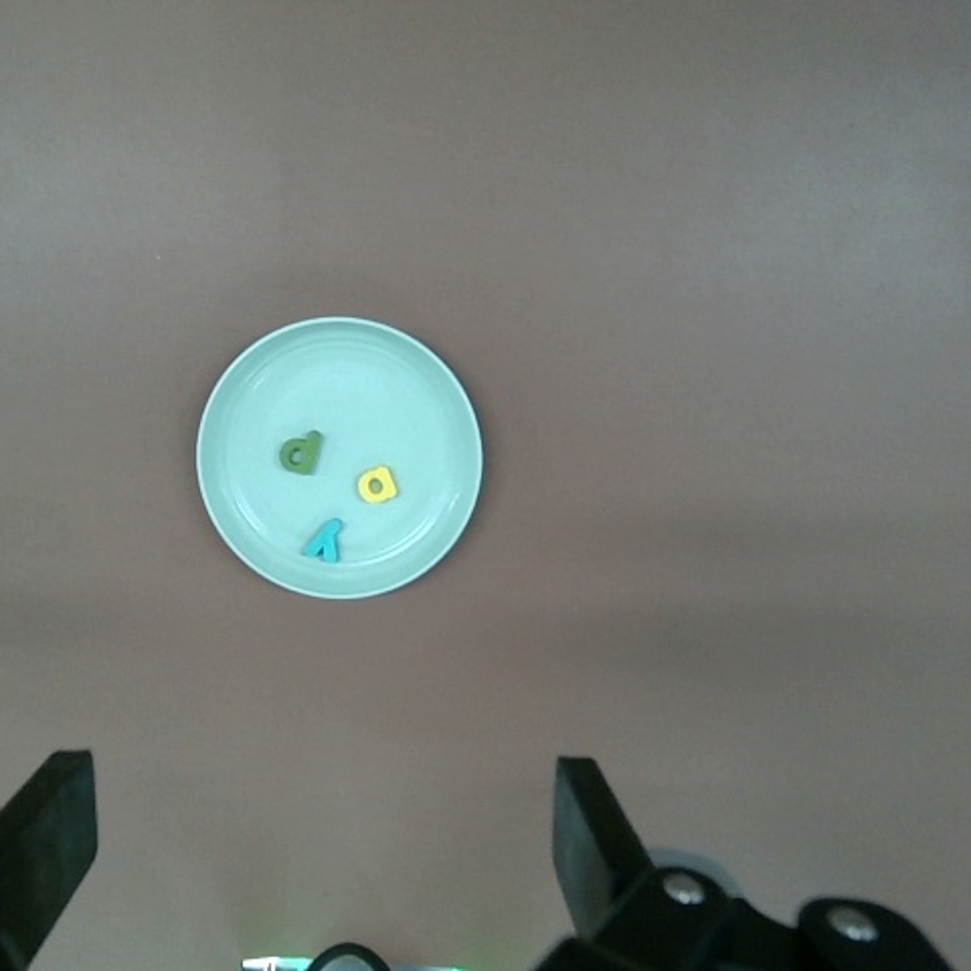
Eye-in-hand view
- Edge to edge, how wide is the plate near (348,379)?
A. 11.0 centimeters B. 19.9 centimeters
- B
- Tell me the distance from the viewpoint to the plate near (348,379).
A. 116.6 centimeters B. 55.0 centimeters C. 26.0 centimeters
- B
